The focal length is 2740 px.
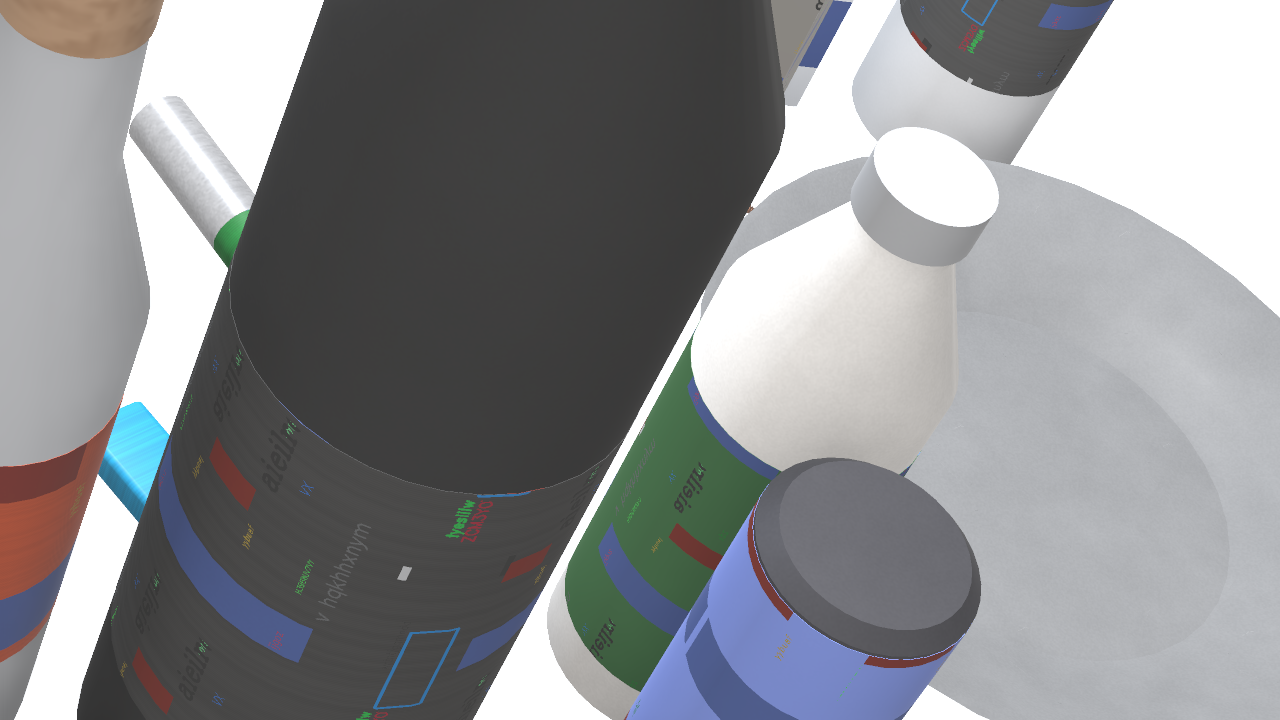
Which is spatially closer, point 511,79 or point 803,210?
point 511,79

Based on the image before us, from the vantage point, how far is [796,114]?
0.892m

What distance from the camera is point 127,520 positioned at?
2.273 feet

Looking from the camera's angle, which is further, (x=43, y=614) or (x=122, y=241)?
(x=43, y=614)

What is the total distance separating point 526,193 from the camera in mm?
472

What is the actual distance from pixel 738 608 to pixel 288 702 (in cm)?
9.8

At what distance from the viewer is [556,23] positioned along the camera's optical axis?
463 mm

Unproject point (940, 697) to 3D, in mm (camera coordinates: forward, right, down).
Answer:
(748, 82, 92)

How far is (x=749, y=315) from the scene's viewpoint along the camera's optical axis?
0.623 meters

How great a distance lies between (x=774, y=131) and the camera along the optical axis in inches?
19.72

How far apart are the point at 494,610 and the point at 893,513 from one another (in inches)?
3.59

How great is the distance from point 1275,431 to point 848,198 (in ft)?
0.496

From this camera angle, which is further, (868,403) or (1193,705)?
(1193,705)

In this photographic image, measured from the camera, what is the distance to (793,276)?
0.617 metres

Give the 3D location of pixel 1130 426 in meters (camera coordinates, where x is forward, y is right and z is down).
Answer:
(0.842, 0.151, 0.020)

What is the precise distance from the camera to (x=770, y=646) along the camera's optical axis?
583mm

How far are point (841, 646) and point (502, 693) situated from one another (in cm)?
14.9

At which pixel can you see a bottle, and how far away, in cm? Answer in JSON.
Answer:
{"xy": [777, 398], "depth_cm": 61.8}
